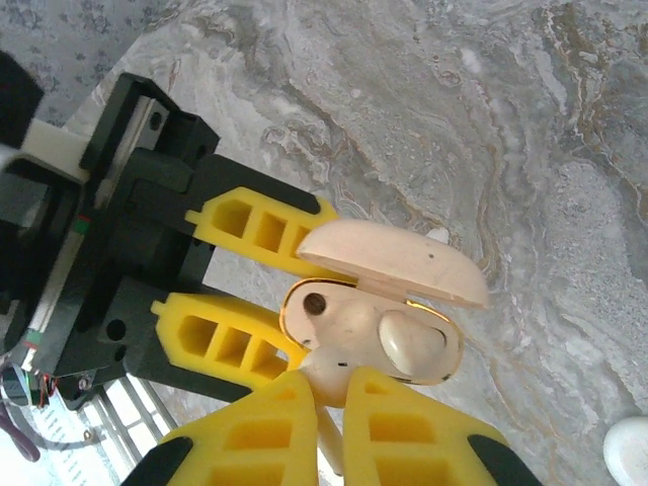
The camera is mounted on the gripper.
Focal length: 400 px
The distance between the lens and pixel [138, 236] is 123 mm.
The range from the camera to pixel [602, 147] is 315 mm.
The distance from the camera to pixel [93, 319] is 118 mm.
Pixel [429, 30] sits 402 mm from the camera.
